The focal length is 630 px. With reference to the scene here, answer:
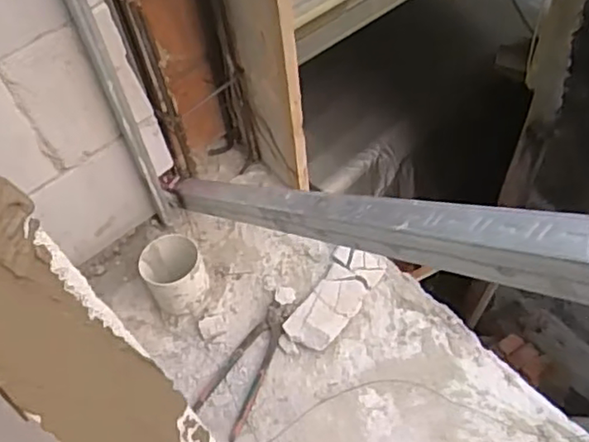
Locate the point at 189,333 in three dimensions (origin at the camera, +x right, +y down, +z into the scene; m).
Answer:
(-0.164, 0.175, 0.983)

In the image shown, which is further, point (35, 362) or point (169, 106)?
point (169, 106)

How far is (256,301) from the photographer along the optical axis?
39.87 inches

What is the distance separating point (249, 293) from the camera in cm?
102.2

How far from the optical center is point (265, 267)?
104.7cm

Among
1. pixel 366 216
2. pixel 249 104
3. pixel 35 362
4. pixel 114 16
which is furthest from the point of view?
pixel 249 104

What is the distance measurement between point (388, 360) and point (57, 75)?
1.989 ft

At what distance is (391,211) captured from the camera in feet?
1.616

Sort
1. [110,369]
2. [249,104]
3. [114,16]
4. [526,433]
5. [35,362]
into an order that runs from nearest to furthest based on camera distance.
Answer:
1. [35,362]
2. [110,369]
3. [114,16]
4. [526,433]
5. [249,104]

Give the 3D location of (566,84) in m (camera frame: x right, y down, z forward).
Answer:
(1.028, -0.518, 2.380)

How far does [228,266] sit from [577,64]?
1796 millimetres

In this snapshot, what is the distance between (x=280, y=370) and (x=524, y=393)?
355mm

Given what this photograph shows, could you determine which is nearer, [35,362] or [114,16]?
[35,362]

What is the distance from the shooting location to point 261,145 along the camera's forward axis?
1069 mm

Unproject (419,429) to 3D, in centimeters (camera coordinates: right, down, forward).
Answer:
(17.6, 29.5, 89.1)

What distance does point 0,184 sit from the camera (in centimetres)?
31.5

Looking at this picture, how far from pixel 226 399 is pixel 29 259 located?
64.2cm

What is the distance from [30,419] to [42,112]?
21.58 inches

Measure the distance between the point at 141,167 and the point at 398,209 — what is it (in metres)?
0.548

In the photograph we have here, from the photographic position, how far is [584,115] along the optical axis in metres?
2.373

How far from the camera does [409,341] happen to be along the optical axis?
959 millimetres

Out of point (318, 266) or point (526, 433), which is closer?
point (526, 433)

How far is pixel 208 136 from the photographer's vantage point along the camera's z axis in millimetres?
1125
